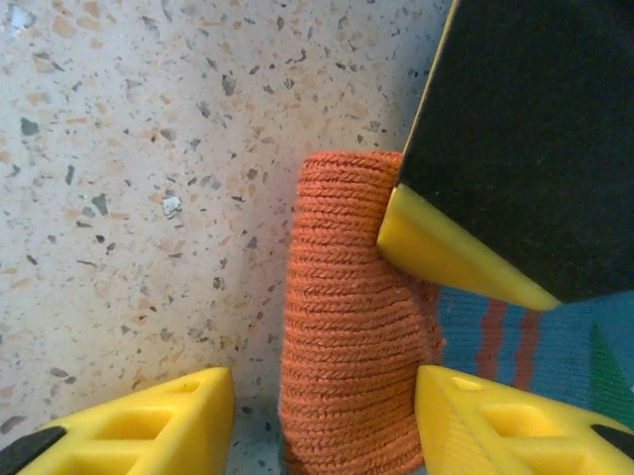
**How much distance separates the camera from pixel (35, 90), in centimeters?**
7.1 centimeters

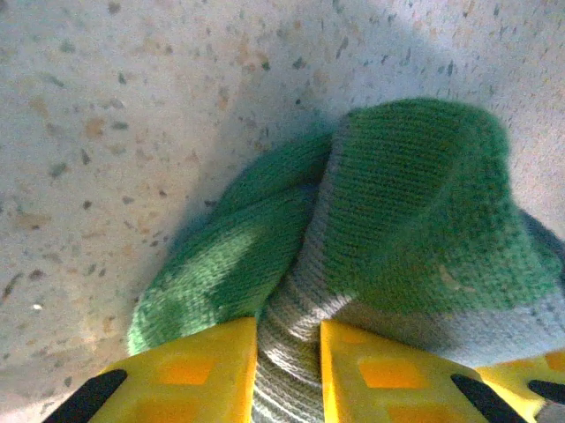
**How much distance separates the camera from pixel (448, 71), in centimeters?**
11.6 centimeters

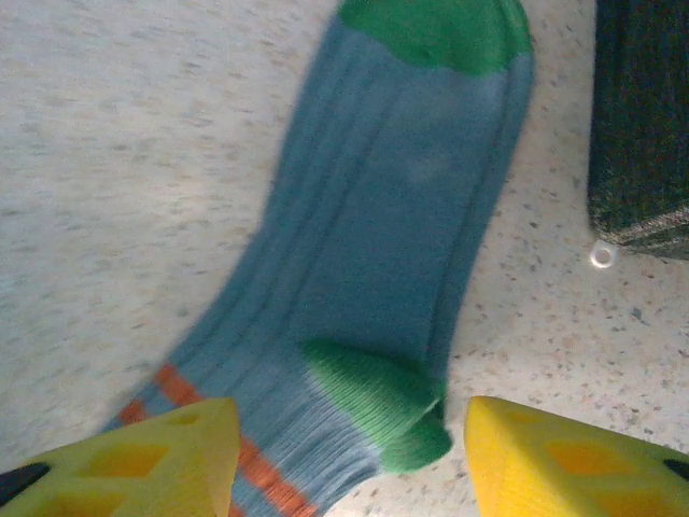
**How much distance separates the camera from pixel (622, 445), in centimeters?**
6.7 centimeters

